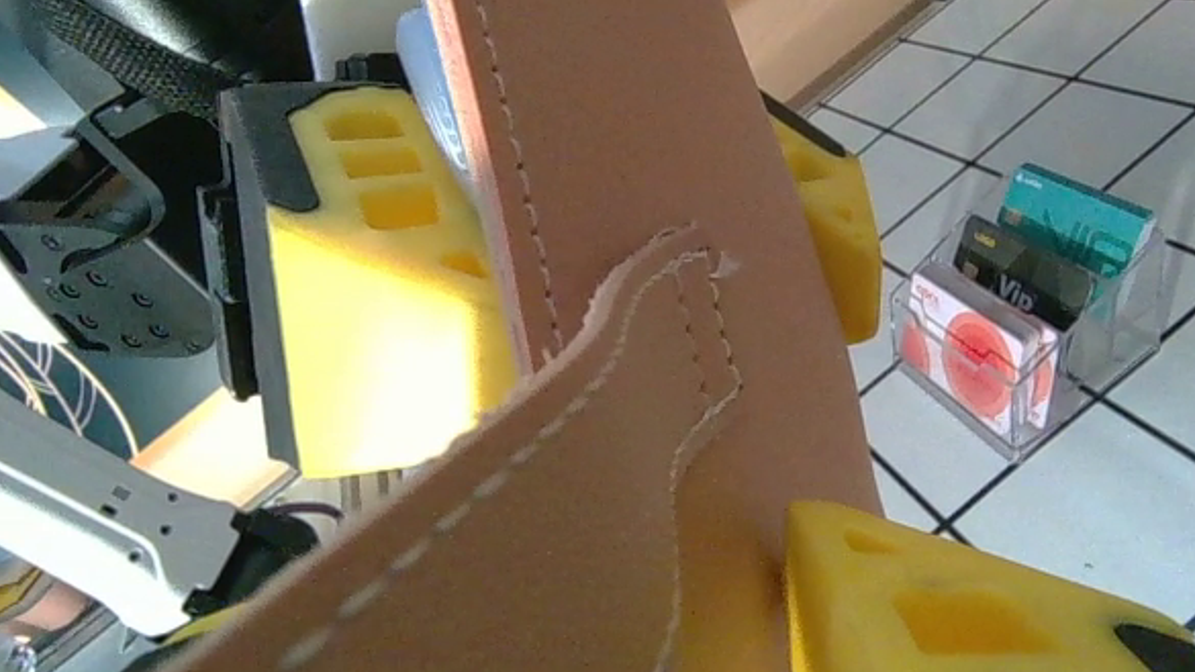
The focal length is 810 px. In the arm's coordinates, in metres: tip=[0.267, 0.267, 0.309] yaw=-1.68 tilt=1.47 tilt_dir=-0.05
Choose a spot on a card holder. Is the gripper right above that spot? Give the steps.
Card holder: pixel (605, 139)
Where the gripper would land: (662, 547)
Error right in the image ≈ 0.014 m, after correcting for the viewing angle (in raw pixels, the point is left of the landing spot)
Error up in the image ≈ 0.025 m
Image right, in the arm's axes = (cos(yaw), sin(yaw)) = (cos(-1.68), sin(-1.68)) = (-0.109, -0.994)
Image up, in the arm's axes = (-sin(yaw), cos(yaw)) = (0.994, -0.109)
Move = error right · image right + error up · image up = 0.014 · (-0.109, -0.994) + 0.025 · (0.994, -0.109) = (0.023, -0.017) m
Target = tip + move = (0.267, 0.267) + (0.023, -0.017) = (0.290, 0.250) m
Length of the move = √(0.023² + (-0.017)²) = 0.029 m
Lined up (within 0.02 m)? 0.029 ≥ 0.02, so no
